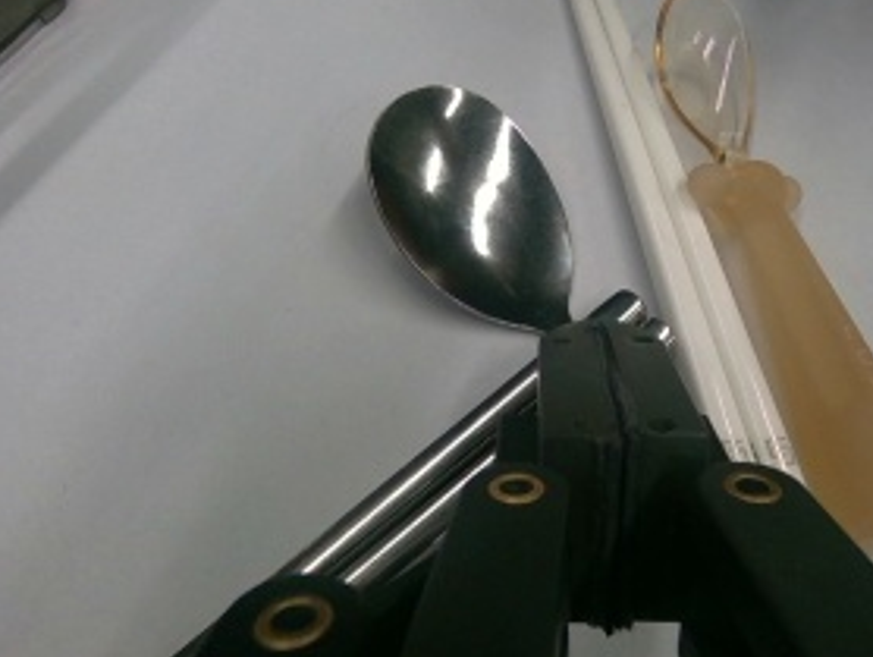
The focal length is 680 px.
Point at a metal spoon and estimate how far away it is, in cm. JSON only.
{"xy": [475, 205], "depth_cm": 13.2}
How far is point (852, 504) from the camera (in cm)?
10.5
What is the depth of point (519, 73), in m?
0.17
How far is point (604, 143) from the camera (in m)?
0.16
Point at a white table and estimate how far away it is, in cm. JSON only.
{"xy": [105, 366], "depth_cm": 12.1}
